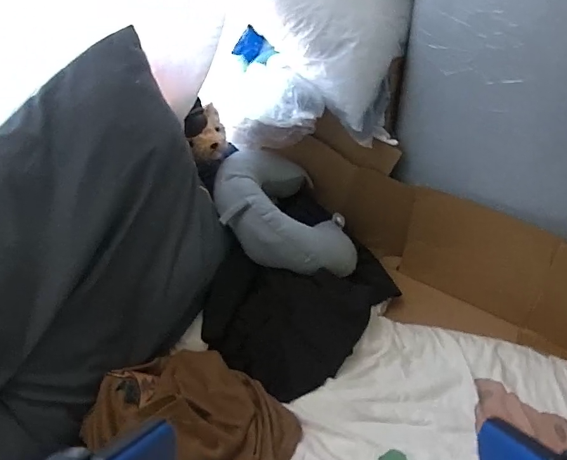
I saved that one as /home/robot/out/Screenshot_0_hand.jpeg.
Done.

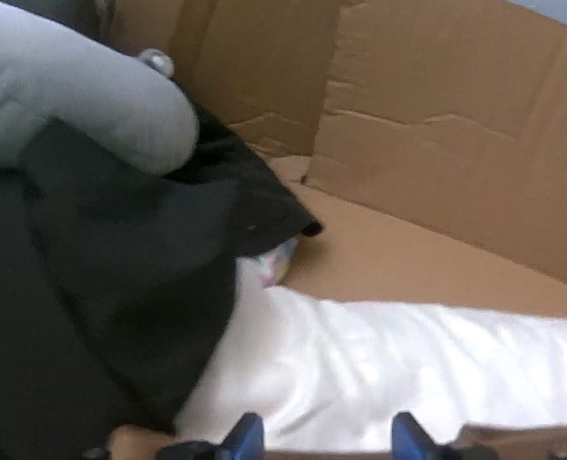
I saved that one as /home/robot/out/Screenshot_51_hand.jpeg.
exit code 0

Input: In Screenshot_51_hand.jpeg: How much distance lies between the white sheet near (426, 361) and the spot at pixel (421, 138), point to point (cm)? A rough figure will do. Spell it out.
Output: twenty centimetres
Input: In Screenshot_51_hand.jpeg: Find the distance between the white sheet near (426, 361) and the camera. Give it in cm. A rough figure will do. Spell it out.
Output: twenty-five centimetres
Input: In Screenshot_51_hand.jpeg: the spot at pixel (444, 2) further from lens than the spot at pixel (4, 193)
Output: yes
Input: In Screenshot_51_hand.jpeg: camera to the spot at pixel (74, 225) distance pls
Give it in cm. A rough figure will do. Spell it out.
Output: seventeen centimetres
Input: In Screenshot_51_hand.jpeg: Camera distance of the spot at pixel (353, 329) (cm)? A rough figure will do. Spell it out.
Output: twenty-six centimetres
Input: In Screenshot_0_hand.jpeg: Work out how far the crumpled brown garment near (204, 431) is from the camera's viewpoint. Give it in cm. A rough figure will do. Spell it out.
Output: fifty-seven centimetres
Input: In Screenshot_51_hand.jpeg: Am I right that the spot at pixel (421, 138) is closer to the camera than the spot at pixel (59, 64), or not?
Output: no
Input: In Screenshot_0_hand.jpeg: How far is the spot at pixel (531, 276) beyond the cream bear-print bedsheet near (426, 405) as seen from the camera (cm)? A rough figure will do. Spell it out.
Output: fourteen centimetres
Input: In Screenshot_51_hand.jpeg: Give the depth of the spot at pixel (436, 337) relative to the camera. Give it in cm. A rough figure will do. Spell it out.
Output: twenty-seven centimetres
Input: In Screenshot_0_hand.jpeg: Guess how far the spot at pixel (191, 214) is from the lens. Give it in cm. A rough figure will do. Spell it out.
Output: seventy-two centimetres
